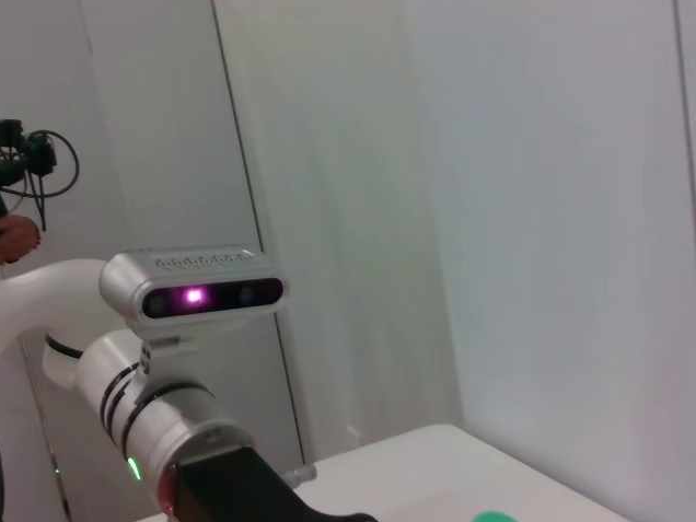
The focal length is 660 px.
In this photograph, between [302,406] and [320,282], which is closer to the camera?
[320,282]

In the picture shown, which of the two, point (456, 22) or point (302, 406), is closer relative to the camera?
point (456, 22)

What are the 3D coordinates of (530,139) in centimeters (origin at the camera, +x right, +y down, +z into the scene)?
(18.6, -12.4, 67.9)

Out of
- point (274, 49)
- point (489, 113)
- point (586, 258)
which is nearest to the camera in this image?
point (586, 258)

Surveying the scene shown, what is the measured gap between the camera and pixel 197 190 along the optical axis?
89.73 inches

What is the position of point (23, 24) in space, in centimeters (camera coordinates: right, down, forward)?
(-100.1, -73.0, 207.4)

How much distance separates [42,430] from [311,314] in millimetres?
944

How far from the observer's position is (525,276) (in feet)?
2.40

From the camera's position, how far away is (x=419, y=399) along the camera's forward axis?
1397 millimetres

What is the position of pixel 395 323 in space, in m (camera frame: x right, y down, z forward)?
(0.104, 0.136, 1.440)

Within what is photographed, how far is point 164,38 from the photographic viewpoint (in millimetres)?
2199

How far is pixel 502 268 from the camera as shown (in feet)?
2.52

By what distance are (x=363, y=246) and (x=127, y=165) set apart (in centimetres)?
105.9

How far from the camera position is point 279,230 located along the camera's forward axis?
2.13 meters

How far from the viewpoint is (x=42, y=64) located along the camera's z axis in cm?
209.9

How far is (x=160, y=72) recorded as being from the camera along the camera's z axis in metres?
2.20

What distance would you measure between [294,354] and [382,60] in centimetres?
124.7

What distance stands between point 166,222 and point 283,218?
461 mm

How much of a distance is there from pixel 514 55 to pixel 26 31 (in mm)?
1891

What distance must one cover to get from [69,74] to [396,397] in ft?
4.83

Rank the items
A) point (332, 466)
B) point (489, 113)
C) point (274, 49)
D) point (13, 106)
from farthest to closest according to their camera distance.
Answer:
point (13, 106) → point (274, 49) → point (332, 466) → point (489, 113)

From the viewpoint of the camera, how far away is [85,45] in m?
2.13
